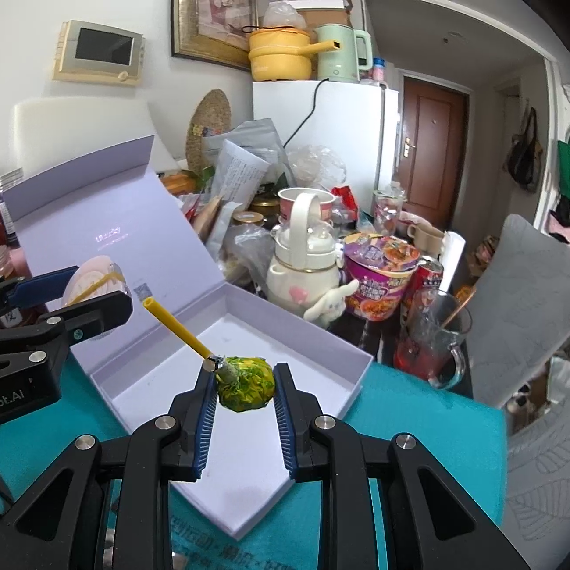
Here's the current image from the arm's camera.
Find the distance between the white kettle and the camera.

31.0 cm

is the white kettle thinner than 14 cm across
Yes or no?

yes

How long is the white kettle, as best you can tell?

14.6 cm

